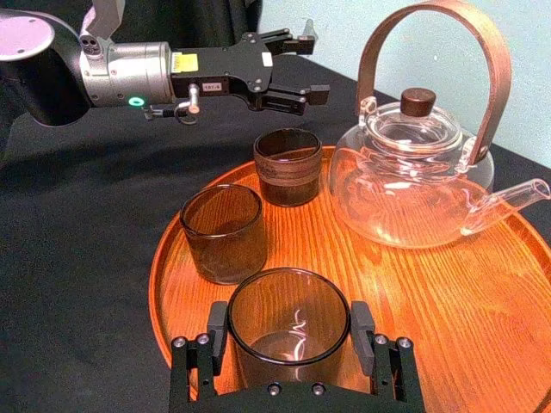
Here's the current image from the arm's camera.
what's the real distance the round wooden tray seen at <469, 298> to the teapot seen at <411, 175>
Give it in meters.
approximately 0.105 m
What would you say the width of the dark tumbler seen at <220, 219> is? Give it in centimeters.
approximately 6.2 cm
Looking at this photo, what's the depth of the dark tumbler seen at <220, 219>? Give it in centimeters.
approximately 32.3 cm
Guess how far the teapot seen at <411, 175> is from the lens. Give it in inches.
approximately 10.6 in
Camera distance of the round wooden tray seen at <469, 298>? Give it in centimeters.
approximately 26.0 cm
